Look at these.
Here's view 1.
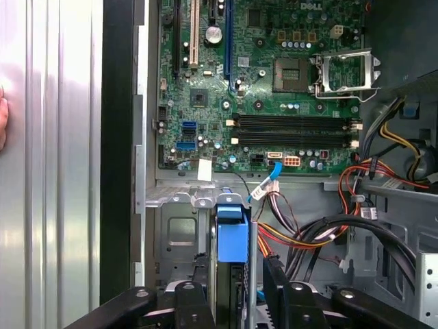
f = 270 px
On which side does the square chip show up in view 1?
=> Right
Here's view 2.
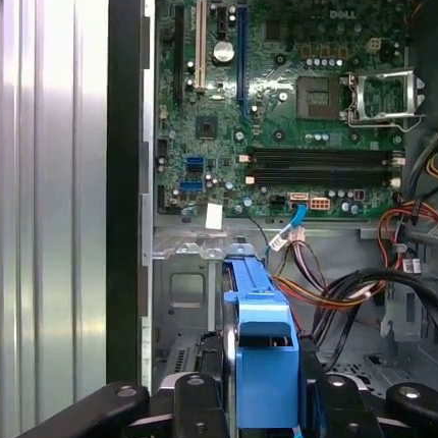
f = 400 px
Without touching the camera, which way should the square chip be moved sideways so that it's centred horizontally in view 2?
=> Left
